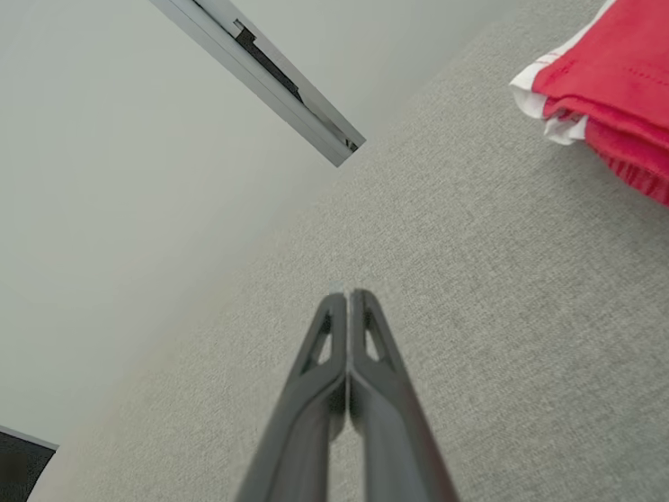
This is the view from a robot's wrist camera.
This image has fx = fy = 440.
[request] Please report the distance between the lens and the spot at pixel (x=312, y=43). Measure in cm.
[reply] about 64.1 cm
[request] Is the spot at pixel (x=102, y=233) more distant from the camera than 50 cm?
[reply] yep
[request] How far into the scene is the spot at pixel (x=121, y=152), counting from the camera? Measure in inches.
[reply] about 27.4 in
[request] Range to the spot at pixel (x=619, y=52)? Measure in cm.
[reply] about 14.3 cm
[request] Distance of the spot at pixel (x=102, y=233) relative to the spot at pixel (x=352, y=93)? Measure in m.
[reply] about 0.481 m
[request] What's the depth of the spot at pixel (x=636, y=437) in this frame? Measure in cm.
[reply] about 12.5 cm
